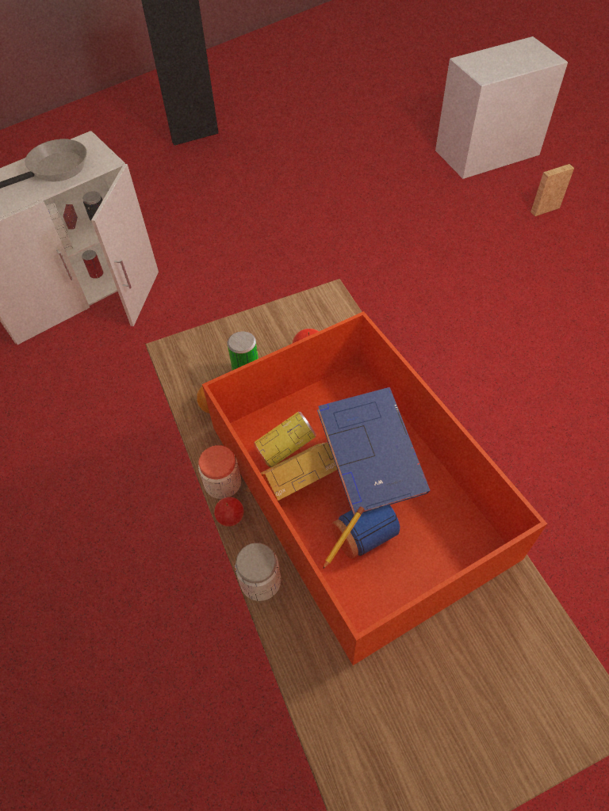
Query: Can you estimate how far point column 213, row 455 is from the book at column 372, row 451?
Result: Roughly 1.1 feet.
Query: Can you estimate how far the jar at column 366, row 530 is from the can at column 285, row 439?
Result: Roughly 0.8 feet.
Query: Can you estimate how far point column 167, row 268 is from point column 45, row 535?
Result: Roughly 4.5 feet.
